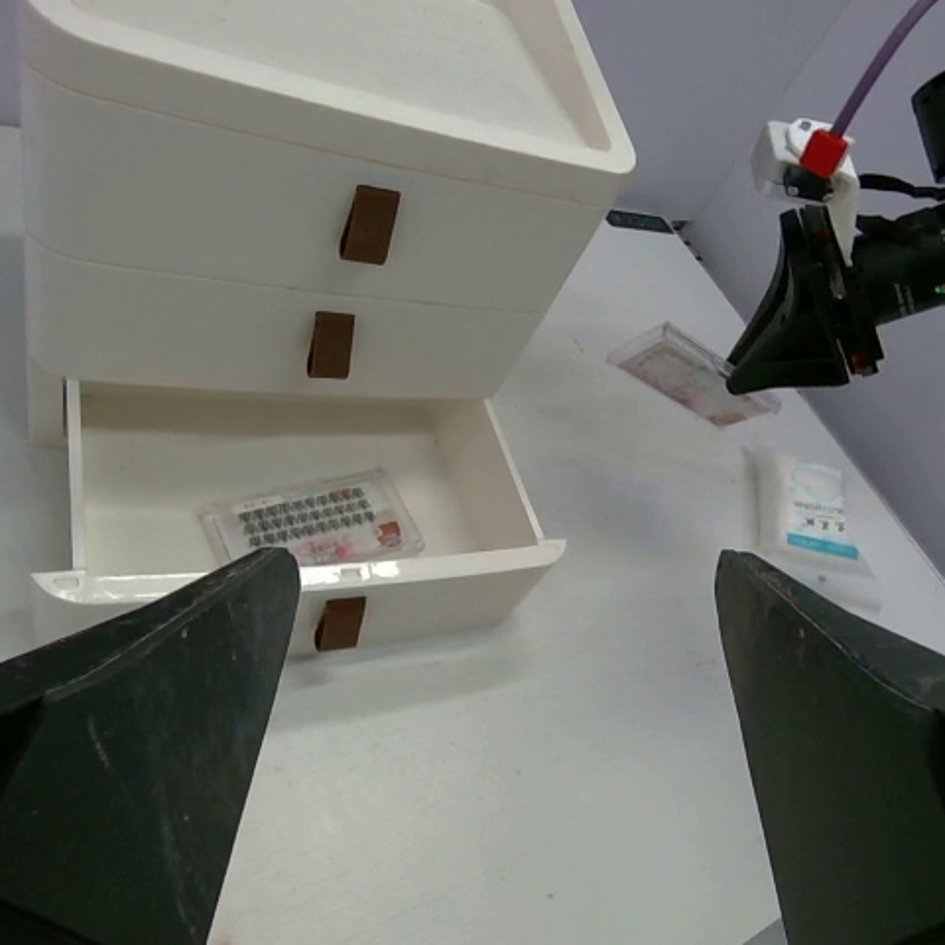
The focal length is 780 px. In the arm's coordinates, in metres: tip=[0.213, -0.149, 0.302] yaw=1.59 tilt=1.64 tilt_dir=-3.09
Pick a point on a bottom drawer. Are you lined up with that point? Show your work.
Bottom drawer: at (154, 453)
Going straight down, the gripper lands at: (230, 923)
Error right in the image ≈ -0.110 m
Error up in the image ≈ 0.235 m
Image right, in the arm's axes = (cos(yaw), sin(yaw)) = (cos(1.59), sin(1.59)) = (-0.019, 1.000)
Image up, in the arm's axes = (-sin(yaw), cos(yaw)) = (-1.000, -0.019)
Move = error right * image right + error up * image up = -0.110 * (-0.019, 1.000) + 0.235 * (-1.000, -0.019) = (-0.233, -0.114) m
Goal = tip + move = (0.213, -0.149) + (-0.233, -0.114) = (-0.020, -0.263) m
Distance to move = sqrt((-0.233)^2 + (-0.114)^2) = 0.259 m
Lined up (within 0.02 m)? 0.259 >= 0.02, so no
